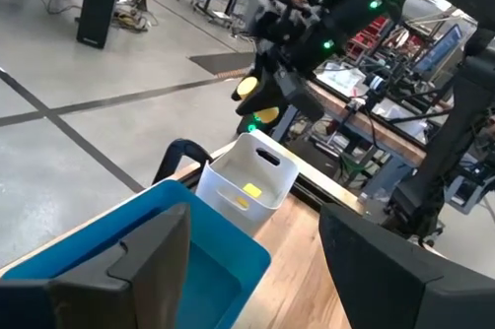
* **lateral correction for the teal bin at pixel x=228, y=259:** left
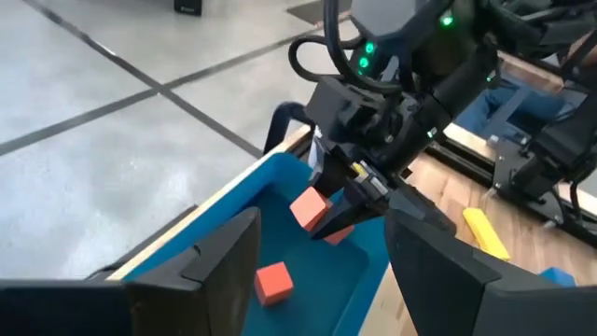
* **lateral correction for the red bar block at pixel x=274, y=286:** left
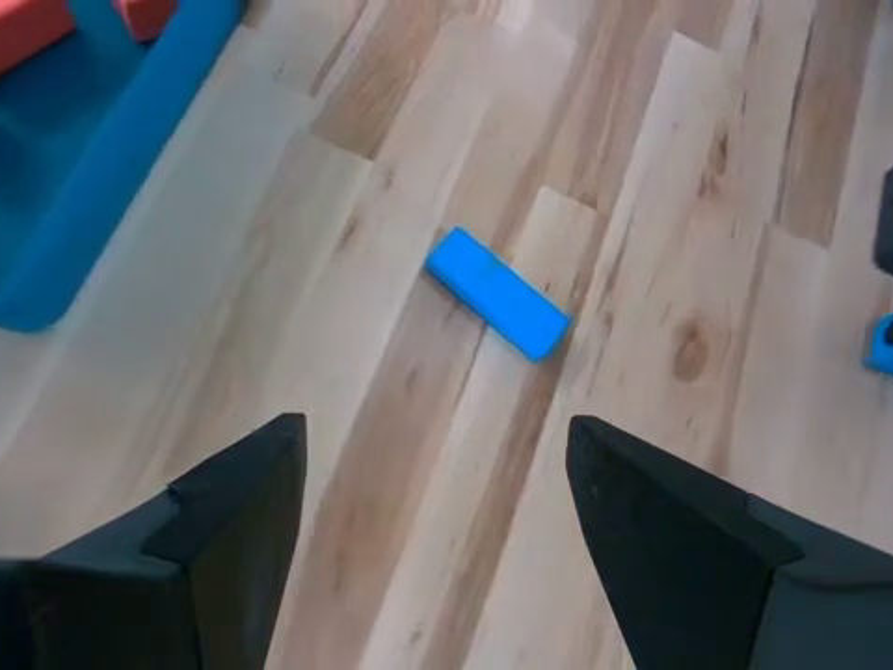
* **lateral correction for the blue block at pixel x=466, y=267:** right
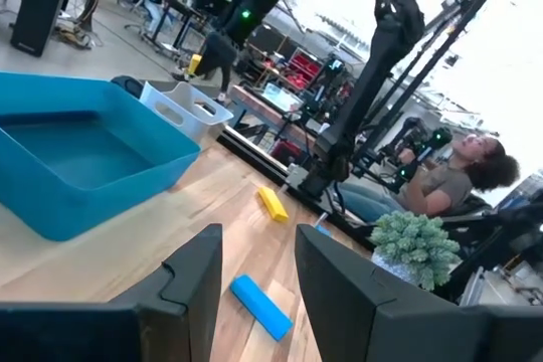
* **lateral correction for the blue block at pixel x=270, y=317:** right
